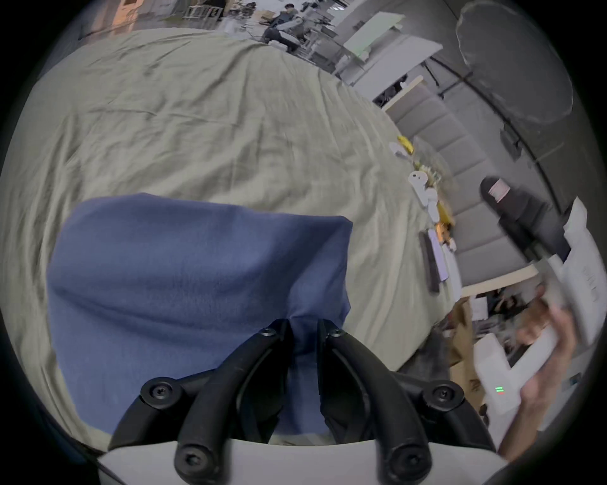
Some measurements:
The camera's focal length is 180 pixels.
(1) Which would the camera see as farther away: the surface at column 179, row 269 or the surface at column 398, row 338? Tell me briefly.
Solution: The surface at column 398, row 338 is farther.
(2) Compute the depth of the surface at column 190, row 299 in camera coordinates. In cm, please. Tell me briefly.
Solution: Its depth is about 10.4 cm.
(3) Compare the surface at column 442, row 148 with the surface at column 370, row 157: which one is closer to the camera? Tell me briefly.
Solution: Closer: the surface at column 370, row 157
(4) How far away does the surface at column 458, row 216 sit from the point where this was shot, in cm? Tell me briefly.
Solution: It's roughly 58.3 cm from the lens.
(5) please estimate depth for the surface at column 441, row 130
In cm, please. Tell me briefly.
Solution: Somewhere near 59.8 cm.
